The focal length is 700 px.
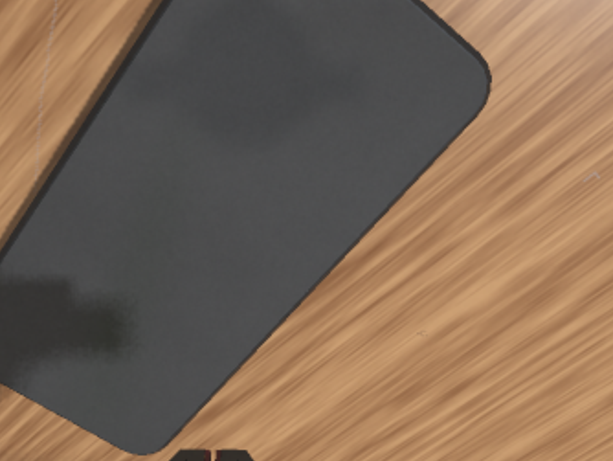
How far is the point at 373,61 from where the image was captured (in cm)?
17.2

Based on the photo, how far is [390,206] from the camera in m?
0.189

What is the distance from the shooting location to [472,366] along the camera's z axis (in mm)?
222

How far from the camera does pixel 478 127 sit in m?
0.190

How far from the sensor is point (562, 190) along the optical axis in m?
0.199

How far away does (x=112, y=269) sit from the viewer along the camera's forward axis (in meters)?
0.192

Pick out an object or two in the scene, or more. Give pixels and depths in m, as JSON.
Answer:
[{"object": "phone", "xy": [221, 173], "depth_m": 0.182}]

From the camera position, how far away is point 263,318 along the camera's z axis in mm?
201

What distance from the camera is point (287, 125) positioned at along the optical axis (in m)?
0.178

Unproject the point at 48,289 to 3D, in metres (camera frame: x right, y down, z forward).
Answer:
(-0.074, 0.017, 0.193)
